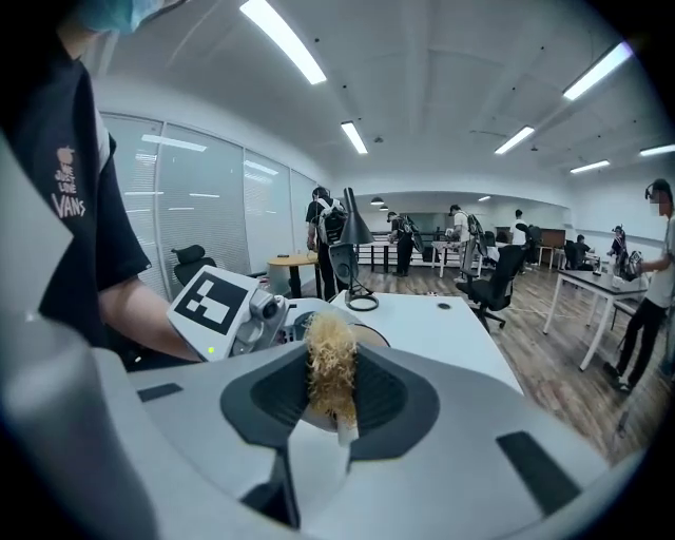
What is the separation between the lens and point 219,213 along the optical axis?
1.63m

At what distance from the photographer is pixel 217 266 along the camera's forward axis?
1.64 metres

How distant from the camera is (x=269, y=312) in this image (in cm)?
15.1

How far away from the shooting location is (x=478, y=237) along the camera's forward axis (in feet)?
7.62

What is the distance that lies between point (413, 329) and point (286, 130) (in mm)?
3818

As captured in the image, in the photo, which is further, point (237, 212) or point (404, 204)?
point (404, 204)

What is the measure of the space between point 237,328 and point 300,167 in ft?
12.55

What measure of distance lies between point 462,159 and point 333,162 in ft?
12.51

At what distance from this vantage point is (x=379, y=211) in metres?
5.39

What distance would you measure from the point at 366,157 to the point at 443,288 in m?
4.13

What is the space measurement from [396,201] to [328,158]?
2.64 meters

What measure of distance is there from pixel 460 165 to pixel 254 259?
5.36 m

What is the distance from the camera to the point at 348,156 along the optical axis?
4394 mm

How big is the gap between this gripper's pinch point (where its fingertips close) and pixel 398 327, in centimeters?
48.8

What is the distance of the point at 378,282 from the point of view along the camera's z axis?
10.606ft

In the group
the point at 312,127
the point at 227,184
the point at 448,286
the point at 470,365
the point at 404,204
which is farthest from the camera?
the point at 404,204

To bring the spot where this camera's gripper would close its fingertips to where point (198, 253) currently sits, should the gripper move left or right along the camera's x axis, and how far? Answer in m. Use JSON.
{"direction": "left", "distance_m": 1.256}

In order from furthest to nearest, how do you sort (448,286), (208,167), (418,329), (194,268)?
(448,286), (208,167), (194,268), (418,329)

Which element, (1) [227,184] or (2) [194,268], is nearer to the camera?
(2) [194,268]

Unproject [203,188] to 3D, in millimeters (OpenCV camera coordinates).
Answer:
(-1490, -864, 1376)

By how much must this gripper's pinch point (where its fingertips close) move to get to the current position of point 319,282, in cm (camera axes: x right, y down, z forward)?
(-25.9, 22.0, 241.1)

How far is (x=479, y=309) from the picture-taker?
1.46m

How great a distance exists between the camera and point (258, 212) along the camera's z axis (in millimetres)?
2215

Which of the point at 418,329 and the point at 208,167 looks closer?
the point at 418,329

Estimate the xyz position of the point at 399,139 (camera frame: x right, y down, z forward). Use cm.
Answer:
(170.8, -337.4, 345.9)

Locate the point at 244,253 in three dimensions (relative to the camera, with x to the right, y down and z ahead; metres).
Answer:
(-1.256, -0.157, 2.008)

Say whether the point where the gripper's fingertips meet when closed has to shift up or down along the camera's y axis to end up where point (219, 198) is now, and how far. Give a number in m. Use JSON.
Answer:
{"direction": "up", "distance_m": 0.856}
